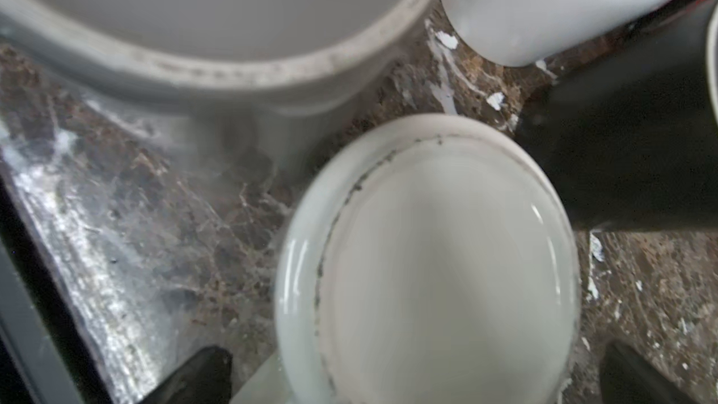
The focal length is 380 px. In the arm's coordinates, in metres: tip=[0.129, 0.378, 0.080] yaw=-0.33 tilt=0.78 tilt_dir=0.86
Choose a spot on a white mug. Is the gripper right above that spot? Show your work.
White mug: at (429, 299)
Where the gripper would land: (415, 365)
Offset right in the picture ≈ -0.001 m
Offset up in the picture ≈ 0.015 m
Picture right, in the arm's axes = (cos(yaw), sin(yaw)) = (cos(-0.33), sin(-0.33)) = (0.946, -0.324)
Picture up, in the arm's axes = (-sin(yaw), cos(yaw)) = (0.324, 0.946)
Move = offset right × picture right + offset up × picture up = -0.001 × (0.946, -0.324) + 0.015 × (0.324, 0.946) = (0.004, 0.015) m
Target = tip + move = (0.129, 0.378) + (0.004, 0.015) = (0.133, 0.393) m
Length of the move = √(0.004² + 0.015²) = 0.016 m
Lined up (within 0.02 m)? 0.016 < 0.02, so yes
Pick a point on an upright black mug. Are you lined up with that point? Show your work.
Upright black mug: at (694, 104)
Where the gripper would land: (415, 365)
Offset right in the picture ≈ 0.081 m
Offset up in the picture ≈ 0.067 m
Picture right, in the arm's axes = (cos(yaw), sin(yaw)) = (cos(-0.33), sin(-0.33)) = (0.946, -0.324)
Picture up, in the arm's axes = (-sin(yaw), cos(yaw)) = (0.324, 0.946)
Move = offset right × picture right + offset up × picture up = 0.081 × (0.946, -0.324) + 0.067 × (0.324, 0.946) = (0.098, 0.037) m
Target = tip + move = (0.129, 0.378) + (0.098, 0.037) = (0.227, 0.415) m
Length of the move = √(0.098² + 0.037²) = 0.105 m
Lined up (within 0.02 m)? 0.105 ≥ 0.02, so no
